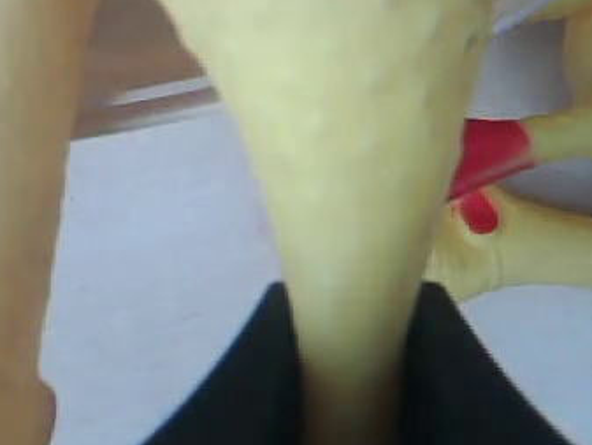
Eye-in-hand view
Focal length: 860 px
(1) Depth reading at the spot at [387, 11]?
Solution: Roughly 7.7 centimetres from the viewpoint.
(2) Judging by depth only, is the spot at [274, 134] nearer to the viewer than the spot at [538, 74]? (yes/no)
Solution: Yes.
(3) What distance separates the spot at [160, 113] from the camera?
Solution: That's 15.9 centimetres.
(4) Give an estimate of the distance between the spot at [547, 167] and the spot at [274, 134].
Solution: 25.0 centimetres or so.
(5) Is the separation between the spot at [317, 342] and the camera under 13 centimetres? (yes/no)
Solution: Yes.
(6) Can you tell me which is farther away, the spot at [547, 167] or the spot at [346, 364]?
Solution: Probably the spot at [547, 167].
